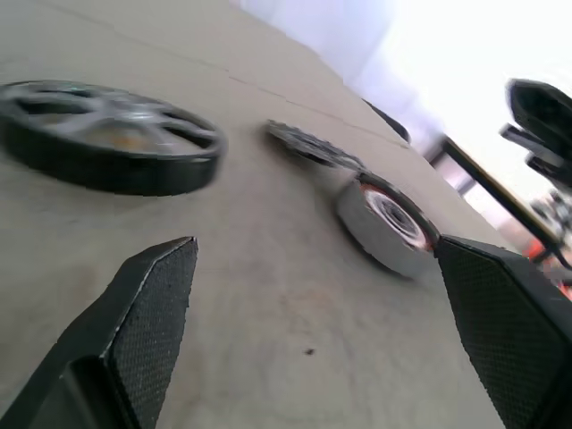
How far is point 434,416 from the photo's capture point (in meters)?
0.167

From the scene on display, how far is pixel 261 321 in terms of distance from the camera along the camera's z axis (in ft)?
0.474

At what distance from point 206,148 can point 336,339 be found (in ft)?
0.370

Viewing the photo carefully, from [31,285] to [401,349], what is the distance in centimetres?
17.2

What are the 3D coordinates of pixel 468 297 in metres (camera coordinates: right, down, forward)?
(0.044, 0.019, 0.083)

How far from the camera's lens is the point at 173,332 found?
83 mm

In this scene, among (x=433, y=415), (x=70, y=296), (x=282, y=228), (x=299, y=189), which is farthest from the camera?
(x=299, y=189)

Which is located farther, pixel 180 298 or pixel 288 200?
pixel 288 200

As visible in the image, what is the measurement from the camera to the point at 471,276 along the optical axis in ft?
0.271

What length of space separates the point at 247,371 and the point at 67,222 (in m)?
0.083

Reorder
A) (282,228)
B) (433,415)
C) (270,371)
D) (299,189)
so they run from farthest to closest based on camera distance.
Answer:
(299,189) > (282,228) > (433,415) > (270,371)

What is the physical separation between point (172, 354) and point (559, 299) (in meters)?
0.080

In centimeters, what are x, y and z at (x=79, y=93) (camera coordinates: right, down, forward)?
(-9.5, -5.7, 15.9)

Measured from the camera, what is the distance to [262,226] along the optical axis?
19.4 cm

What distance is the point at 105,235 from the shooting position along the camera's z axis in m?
0.128

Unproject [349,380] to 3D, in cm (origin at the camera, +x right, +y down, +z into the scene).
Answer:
(2.8, 7.1, 15.2)

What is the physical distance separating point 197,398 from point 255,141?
199 mm

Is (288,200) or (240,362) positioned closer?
(240,362)

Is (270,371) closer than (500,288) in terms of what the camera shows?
No

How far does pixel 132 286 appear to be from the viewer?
0.067 metres

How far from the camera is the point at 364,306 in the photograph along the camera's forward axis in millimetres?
199

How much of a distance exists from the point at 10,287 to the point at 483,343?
4.84 inches

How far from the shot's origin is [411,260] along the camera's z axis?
23.4 centimetres
